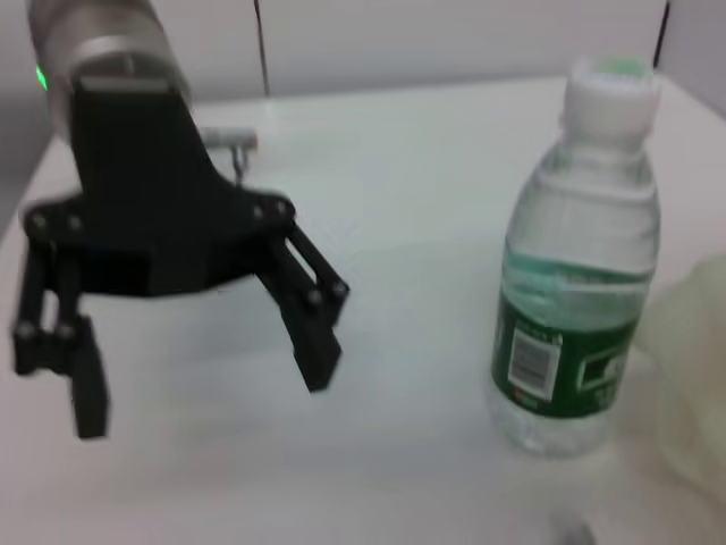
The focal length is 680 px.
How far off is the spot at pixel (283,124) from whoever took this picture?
It's about 62.6 centimetres away.
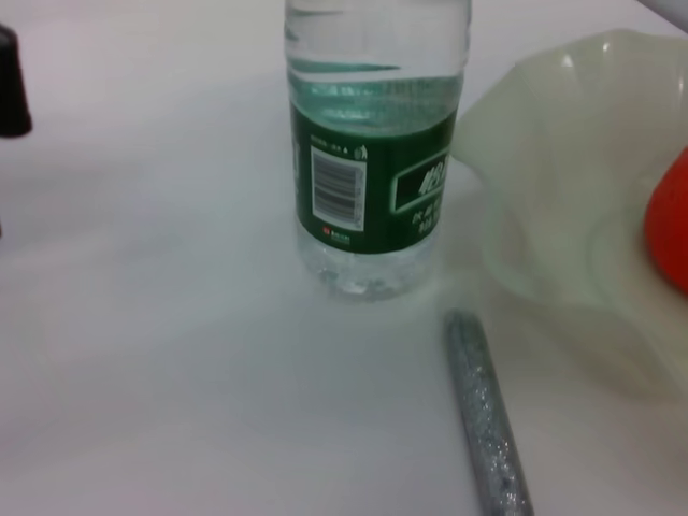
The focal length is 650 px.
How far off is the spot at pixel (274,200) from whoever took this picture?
It's about 30.8 centimetres away.
